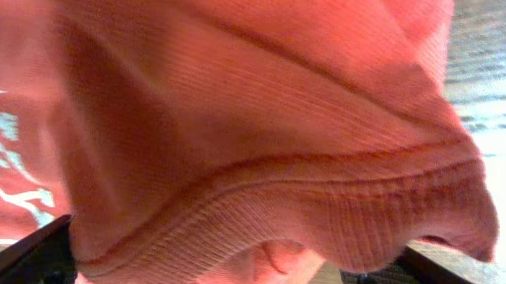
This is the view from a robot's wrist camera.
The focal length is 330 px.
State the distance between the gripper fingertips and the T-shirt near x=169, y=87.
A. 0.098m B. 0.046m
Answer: B
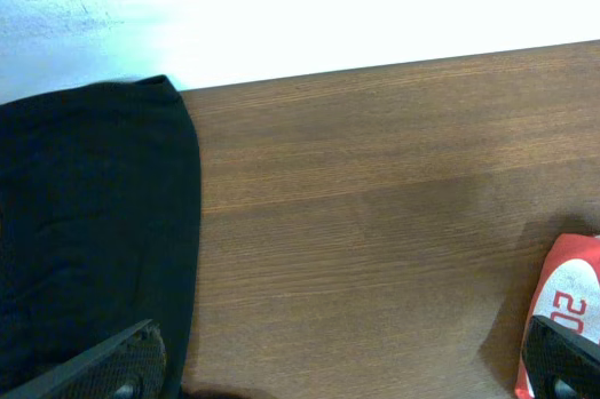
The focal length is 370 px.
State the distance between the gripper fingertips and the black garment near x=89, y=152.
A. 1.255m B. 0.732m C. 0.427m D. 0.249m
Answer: C
